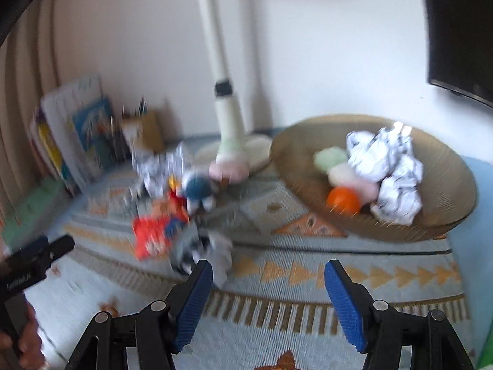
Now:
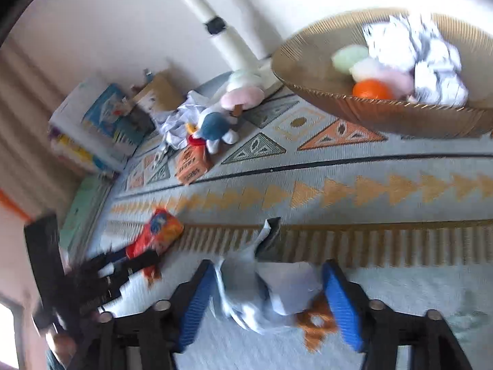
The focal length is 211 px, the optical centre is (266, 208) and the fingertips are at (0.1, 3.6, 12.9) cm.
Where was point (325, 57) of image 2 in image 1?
[310, 152]
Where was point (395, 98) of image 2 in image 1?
[361, 206]
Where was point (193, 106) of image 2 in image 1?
[180, 161]
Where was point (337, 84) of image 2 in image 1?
[314, 180]
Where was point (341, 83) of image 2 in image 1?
[317, 180]
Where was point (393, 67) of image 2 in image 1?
[366, 177]
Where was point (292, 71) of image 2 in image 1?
[284, 161]
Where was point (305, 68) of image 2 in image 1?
[292, 160]
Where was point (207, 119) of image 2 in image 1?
[194, 182]
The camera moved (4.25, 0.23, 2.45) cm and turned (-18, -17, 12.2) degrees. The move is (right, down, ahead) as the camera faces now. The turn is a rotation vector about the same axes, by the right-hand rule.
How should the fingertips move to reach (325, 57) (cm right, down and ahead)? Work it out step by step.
Match in image 1: (310, 152)
Lens distortion: too large to triangulate
Depth by eye ≈ 21.3 cm
Right of the camera ≈ 7.7 cm
Down from the camera ≈ -19.5 cm
Offset = (right, down, depth) - fingertips = (7.7, -19.5, 21.3) - (0.1, 3.6, 12.9) = (7.6, -23.1, 8.4) cm
Would the fingertips close on that exact spot? no
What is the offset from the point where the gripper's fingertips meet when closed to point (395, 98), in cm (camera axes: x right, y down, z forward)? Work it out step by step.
Match in image 1: (361, 206)
Lens distortion: too large to triangulate
Depth by eye ≈ 14.1 cm
Right of the camera ≈ 11.4 cm
Down from the camera ≈ -9.7 cm
Offset = (right, down, depth) - fingertips = (11.4, -9.7, 14.1) - (0.1, 3.6, 12.9) = (11.3, -13.3, 1.2) cm
Would the fingertips close on that exact spot? no
